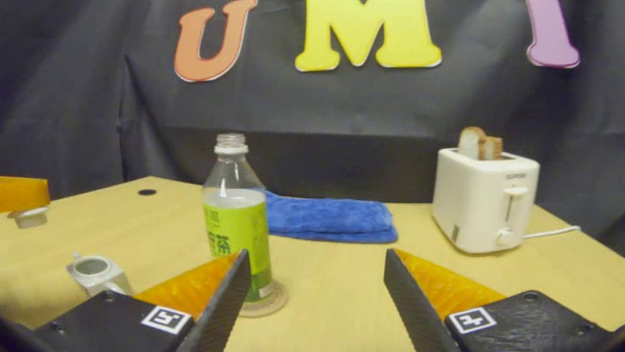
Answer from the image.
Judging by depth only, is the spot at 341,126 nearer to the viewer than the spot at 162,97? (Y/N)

Y

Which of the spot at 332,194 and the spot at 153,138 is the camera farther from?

the spot at 153,138

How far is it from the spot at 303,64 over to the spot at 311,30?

11.0 centimeters

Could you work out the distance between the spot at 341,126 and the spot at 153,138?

73.4 centimeters

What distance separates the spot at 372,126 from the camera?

59.9 centimeters

